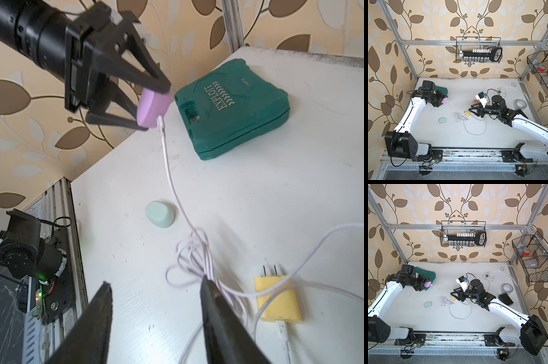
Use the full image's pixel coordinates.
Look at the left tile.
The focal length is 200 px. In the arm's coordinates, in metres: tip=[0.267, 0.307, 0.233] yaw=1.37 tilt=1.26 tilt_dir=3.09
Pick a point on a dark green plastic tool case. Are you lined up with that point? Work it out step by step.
Dark green plastic tool case: at (233, 107)
Spot straight below the gripper: (237, 352)
Error right in the image ≈ 0.098 m
Error up in the image ≈ 0.361 m
Image right, in the arm's axes = (cos(yaw), sin(yaw)) = (cos(1.37), sin(1.37)) = (0.199, 0.980)
Image up, in the arm's axes = (-sin(yaw), cos(yaw)) = (-0.980, 0.199)
Move = error right × image right + error up × image up = 0.098 × (0.199, 0.980) + 0.361 × (-0.980, 0.199) = (-0.334, 0.168) m
Target = tip + move = (0.267, 0.307) + (-0.334, 0.168) = (-0.067, 0.475) m
Length of the move = √((-0.334)² + 0.168²) = 0.374 m
Lined up (within 0.02 m)? 0.374 ≥ 0.02, so no
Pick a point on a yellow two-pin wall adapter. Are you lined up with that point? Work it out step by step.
Yellow two-pin wall adapter: at (279, 300)
Spot straight below the gripper: (237, 352)
Error right in the image ≈ 0.061 m
Error up in the image ≈ 0.041 m
Image right, in the arm's axes = (cos(yaw), sin(yaw)) = (cos(1.37), sin(1.37)) = (0.199, 0.980)
Image up, in the arm's axes = (-sin(yaw), cos(yaw)) = (-0.980, 0.199)
Move = error right × image right + error up × image up = 0.061 × (0.199, 0.980) + 0.041 × (-0.980, 0.199) = (-0.028, 0.068) m
Target = tip + move = (0.267, 0.307) + (-0.028, 0.068) = (0.239, 0.375) m
Length of the move = √((-0.028)² + 0.068²) = 0.074 m
Lined up (within 0.02 m)? 0.074 ≥ 0.02, so no
